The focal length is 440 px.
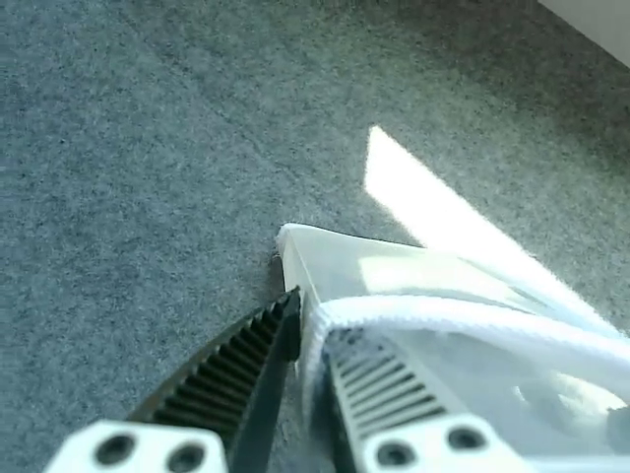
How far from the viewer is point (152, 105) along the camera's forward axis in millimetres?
350

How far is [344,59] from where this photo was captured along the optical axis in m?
0.391

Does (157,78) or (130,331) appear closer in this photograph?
(130,331)

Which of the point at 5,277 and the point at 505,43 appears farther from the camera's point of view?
the point at 505,43

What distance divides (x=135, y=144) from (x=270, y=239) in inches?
4.99

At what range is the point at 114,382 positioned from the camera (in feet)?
0.895

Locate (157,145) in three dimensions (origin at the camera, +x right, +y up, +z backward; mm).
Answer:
(-119, 68, -338)

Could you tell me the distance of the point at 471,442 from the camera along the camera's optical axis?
0.248 ft

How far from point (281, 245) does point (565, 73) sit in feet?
1.039

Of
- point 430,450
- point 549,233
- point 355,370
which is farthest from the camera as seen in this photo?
point 549,233

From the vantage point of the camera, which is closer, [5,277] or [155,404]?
[155,404]

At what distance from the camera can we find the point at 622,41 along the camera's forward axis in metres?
0.380

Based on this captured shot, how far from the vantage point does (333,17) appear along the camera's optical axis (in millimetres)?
408

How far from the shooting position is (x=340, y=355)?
0.335ft

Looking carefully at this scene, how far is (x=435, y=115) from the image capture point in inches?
14.93

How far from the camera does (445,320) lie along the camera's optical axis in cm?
11.4

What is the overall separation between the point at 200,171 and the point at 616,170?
34.6 cm

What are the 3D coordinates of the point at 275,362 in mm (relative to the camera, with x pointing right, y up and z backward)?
(-10, -32, -112)

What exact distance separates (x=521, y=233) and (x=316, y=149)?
0.172 metres

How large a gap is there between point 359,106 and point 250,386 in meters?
0.315

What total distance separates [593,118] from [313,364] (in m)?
0.406

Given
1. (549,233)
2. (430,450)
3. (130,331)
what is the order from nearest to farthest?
(430,450), (130,331), (549,233)

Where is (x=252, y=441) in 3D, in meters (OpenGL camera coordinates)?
(-0.013, -0.042, -0.090)
